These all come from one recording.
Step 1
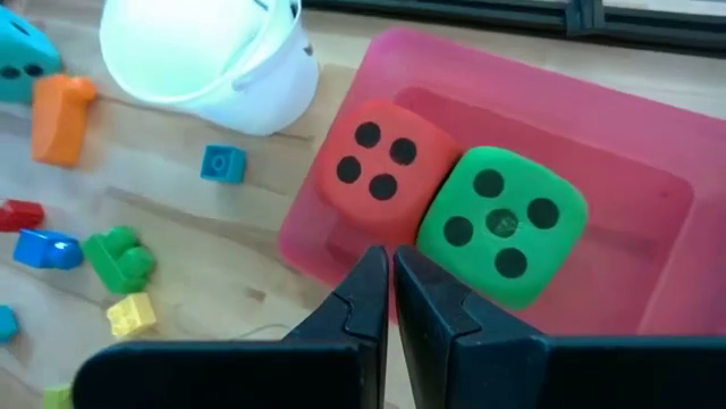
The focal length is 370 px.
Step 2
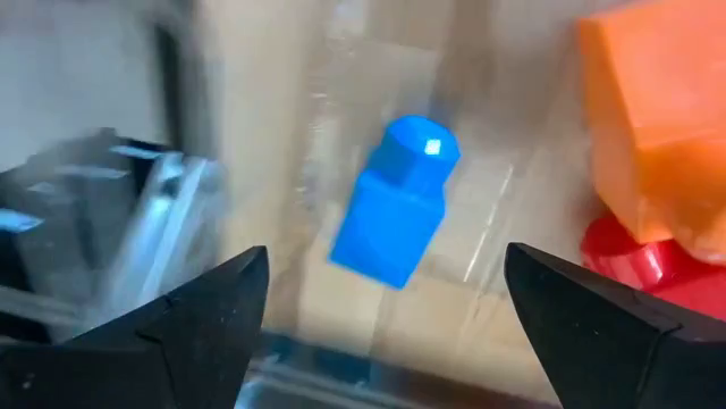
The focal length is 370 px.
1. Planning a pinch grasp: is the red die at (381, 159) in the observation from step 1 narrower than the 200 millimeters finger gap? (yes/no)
yes
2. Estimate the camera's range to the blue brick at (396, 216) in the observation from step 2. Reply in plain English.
Its depth is about 128 millimeters.
